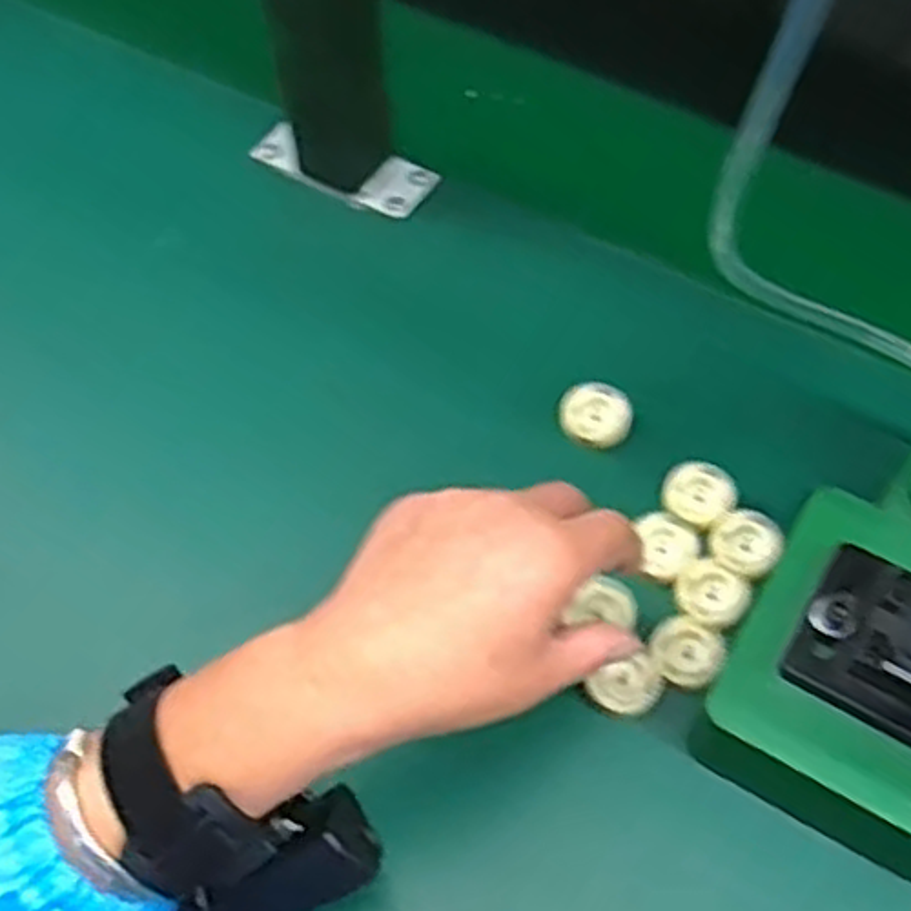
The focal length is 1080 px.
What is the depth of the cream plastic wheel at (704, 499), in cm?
50.9
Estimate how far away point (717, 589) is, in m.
0.477
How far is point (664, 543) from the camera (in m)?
0.489
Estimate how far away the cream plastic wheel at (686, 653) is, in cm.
47.0
